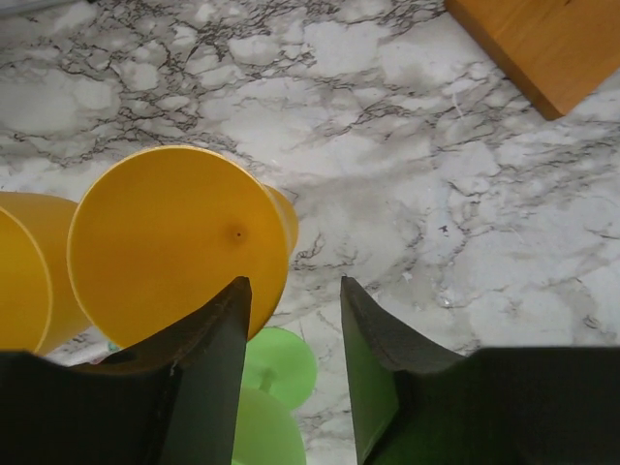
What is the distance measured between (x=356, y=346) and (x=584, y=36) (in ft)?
0.952

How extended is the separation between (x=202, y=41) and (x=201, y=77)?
0.027 metres

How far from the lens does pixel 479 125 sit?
0.942 ft

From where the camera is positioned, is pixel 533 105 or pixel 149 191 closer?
pixel 149 191

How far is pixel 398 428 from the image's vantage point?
0.059 meters

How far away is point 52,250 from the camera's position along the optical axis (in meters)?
0.148

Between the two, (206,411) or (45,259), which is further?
(45,259)

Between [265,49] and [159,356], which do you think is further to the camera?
[265,49]

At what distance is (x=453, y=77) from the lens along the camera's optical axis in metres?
0.285

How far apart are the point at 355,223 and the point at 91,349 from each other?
9.80 inches

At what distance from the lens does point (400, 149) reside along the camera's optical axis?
292mm

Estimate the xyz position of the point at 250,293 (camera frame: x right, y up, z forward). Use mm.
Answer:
(-24, -21, 143)

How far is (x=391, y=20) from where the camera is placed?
0.931ft

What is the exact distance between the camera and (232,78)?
0.969 ft

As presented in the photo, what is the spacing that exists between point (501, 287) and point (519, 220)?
0.054m

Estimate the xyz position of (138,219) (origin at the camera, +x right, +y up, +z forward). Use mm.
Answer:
(-76, 8, 165)

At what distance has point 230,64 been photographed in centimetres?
29.4
